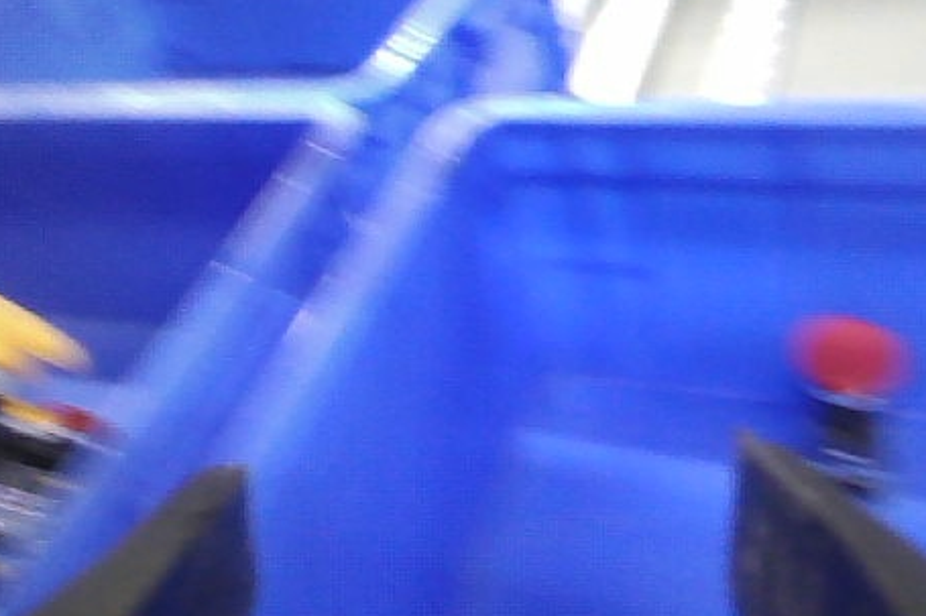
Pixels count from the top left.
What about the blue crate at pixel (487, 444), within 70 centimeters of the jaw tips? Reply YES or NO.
YES
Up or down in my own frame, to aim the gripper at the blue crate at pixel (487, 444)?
down
